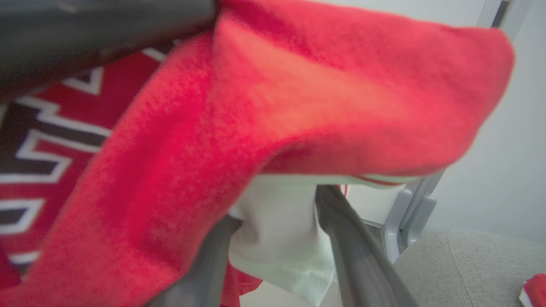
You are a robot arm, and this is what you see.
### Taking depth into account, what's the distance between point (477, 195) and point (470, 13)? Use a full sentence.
As the crow flies, point (477, 195) to point (470, 13) is 0.45 meters.

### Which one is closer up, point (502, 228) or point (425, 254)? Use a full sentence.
Of point (502, 228) and point (425, 254), the shallower in depth is point (425, 254).

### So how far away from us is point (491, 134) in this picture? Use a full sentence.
From the viewpoint of this photo, point (491, 134) is 0.48 meters away.

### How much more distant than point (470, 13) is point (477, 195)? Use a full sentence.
Point (477, 195) is farther from the camera than point (470, 13) by 0.13 meters.

